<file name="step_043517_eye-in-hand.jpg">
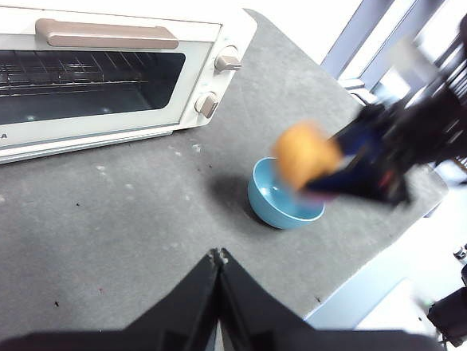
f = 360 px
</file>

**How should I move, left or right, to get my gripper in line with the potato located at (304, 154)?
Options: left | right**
right

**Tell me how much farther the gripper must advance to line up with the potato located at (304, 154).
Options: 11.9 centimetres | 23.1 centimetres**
23.1 centimetres

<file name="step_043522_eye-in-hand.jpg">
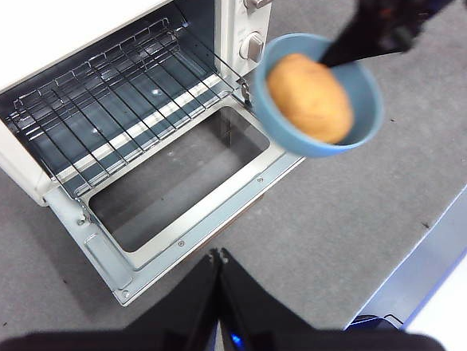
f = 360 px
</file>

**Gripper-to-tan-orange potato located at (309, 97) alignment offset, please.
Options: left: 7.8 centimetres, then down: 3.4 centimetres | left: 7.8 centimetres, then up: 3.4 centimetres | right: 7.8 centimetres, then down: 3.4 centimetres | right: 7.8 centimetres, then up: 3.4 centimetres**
right: 7.8 centimetres, then up: 3.4 centimetres

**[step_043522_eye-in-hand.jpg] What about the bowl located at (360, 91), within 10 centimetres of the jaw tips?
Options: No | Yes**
No

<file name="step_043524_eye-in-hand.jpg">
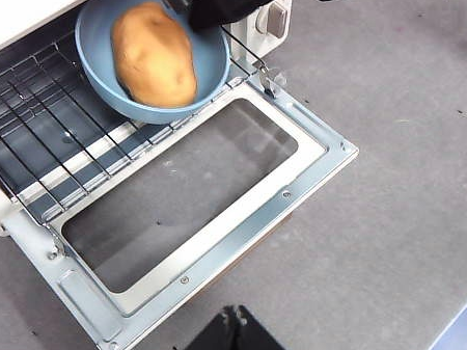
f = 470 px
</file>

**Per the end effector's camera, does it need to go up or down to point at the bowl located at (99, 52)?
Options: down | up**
up

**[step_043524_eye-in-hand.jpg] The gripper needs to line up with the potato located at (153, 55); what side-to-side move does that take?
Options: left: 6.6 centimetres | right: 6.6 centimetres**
left: 6.6 centimetres

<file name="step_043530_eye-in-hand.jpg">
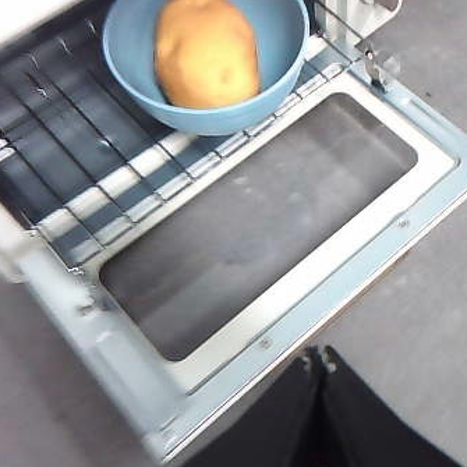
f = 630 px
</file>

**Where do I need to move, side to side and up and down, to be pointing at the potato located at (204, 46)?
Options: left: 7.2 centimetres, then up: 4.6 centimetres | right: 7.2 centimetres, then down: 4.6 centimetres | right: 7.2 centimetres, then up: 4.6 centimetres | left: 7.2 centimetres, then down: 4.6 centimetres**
left: 7.2 centimetres, then up: 4.6 centimetres

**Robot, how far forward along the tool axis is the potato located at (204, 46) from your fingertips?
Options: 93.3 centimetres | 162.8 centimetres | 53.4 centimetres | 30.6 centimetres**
30.6 centimetres

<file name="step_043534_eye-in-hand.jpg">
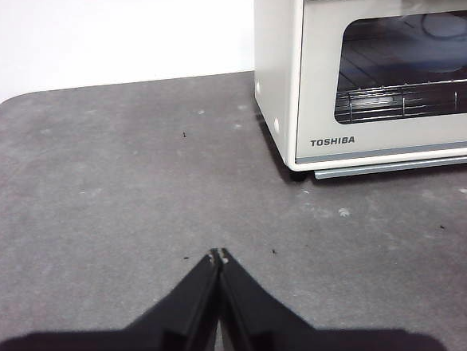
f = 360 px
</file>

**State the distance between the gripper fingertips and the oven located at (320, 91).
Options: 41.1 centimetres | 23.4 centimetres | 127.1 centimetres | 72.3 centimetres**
23.4 centimetres

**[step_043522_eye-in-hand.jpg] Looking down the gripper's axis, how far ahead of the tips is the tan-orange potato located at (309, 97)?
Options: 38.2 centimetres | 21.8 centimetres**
21.8 centimetres

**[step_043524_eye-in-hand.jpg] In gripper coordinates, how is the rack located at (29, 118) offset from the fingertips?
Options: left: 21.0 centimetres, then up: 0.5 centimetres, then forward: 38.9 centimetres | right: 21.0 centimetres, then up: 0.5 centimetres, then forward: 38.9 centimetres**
left: 21.0 centimetres, then up: 0.5 centimetres, then forward: 38.9 centimetres

